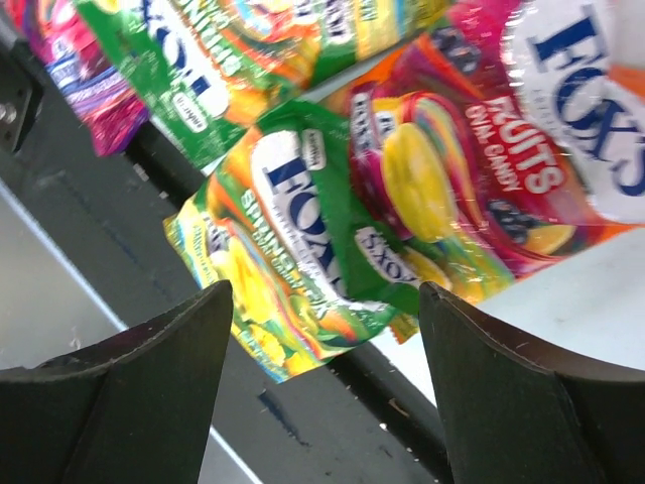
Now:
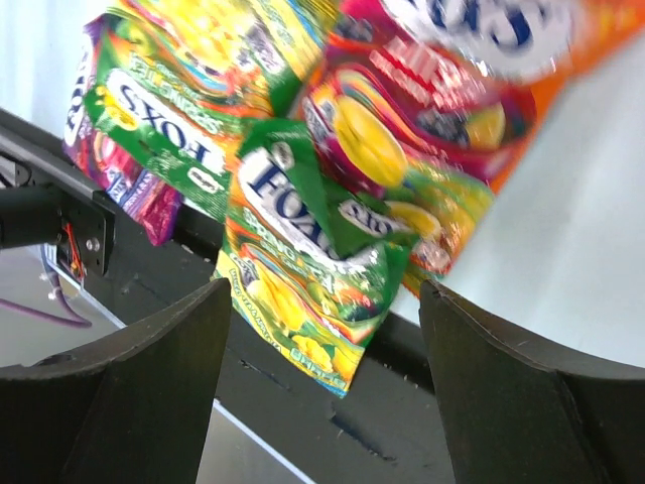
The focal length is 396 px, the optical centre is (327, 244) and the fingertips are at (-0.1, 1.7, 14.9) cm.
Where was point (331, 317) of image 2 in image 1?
[306, 332]
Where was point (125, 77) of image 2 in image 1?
out of view
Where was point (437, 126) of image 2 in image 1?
[504, 215]
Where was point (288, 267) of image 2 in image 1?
[276, 270]
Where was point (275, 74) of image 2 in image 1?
[335, 44]
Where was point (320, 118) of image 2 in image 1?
[372, 129]
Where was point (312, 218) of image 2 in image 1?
[328, 239]
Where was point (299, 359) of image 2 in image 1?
[248, 341]
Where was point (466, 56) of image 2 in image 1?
[579, 173]
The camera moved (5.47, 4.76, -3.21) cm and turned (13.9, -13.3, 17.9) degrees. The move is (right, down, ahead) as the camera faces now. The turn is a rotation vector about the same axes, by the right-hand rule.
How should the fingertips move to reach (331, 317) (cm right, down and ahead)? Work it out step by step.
In image 1: (306, 332)
Lens distortion: small
Corrected for the turn = (306, 332) rotated by (-13.9, 13.3, -17.9) degrees = (448, 430)
Shift in x = 448 - 331 = 117 px
Pixels from centre = 448 - 327 = 121 px
Depth = (focal length * move right - pixels from centre * move ahead) / shift = (396 * 5.47 - 121 * (-3.21)) / 117 = (2166.12 - (-388.41)) / 117 = 2554.53 / 117 = 21.8 cm
Right of the camera = (x - centre x) * depth / focal length = (331 - 327) * 21.8 / 396 = 0.2 cm
Down from the camera = (y - centre y) * depth / focal length = (317 - 244) * 21.8 / 396 = 4.0 cm
From the fingertips = (right, down, depth) - fingertips = (0.2, 4.0, 21.8) - (-0.1, 1.7, 14.9) = (0.3, 2.3, 6.9) cm
Would closing now pinch that exact spot? no
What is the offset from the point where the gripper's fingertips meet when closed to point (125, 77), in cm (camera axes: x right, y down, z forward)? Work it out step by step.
In image 1: out of view, so can't triangulate
Estimated depth ≈ 25.6 cm
Right of the camera ≈ -13.2 cm
Down from the camera ≈ -11.0 cm
From the fingertips = (right, down, depth) - fingertips = (-13.2, -11.0, 25.6) - (-0.1, 1.7, 14.9) = (-13.1, -12.7, 10.7) cm
Would closing now pinch that exact spot? no
